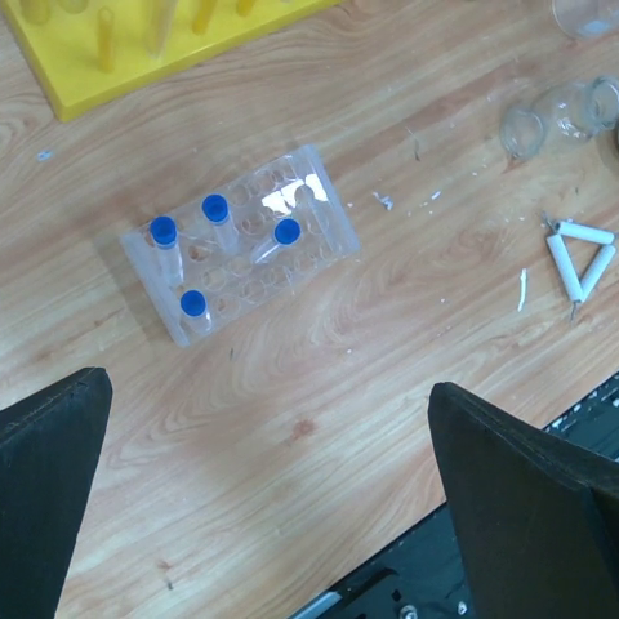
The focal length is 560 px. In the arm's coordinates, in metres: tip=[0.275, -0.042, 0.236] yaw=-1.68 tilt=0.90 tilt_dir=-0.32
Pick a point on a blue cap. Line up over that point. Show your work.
Blue cap: at (192, 302)
Where the gripper would land: (180, 341)
Gap right in the picture ≈ -0.003 m
Gap up in the picture ≈ 0.024 m
Picture right, in the arm's axes = (cos(yaw), sin(yaw)) = (cos(-1.68), sin(-1.68)) = (-0.109, -0.994)
Picture up, in the arm's axes = (-sin(yaw), cos(yaw)) = (0.994, -0.109)
Move = gap right * picture right + gap up * picture up = -0.003 * (-0.109, -0.994) + 0.024 * (0.994, -0.109) = (0.024, 0.000) m
Goal = tip + move = (0.275, -0.042) + (0.024, 0.000) = (0.299, -0.042) m
Distance to move = sqrt(0.024^2 + 0.000^2) = 0.024 m
Lined up before the move (within 0.02 m)? 0.024 >= 0.02, so no
